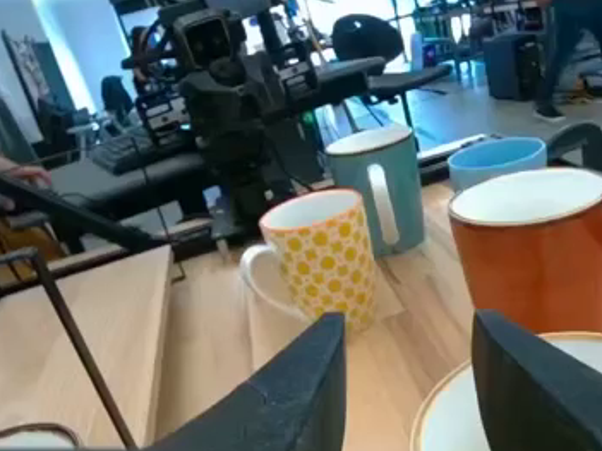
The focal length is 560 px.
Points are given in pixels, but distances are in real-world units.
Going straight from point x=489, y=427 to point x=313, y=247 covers 334 millimetres.
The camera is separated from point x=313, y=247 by 424 millimetres.
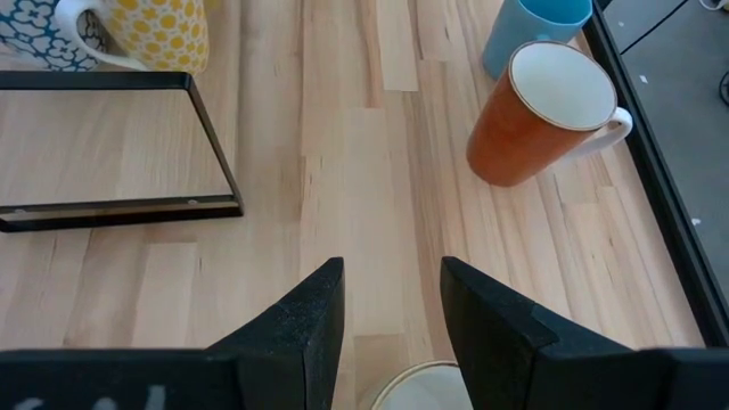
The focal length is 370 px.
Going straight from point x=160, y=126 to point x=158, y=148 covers 22 millimetres.
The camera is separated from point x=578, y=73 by 313 millimetres.
